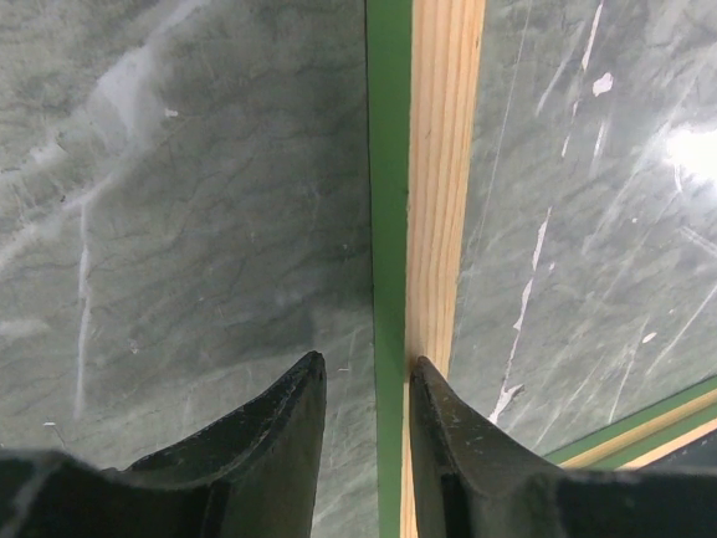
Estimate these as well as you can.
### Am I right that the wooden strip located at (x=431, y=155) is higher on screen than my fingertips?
yes

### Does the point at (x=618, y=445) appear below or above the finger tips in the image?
below

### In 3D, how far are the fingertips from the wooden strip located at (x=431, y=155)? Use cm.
5.9

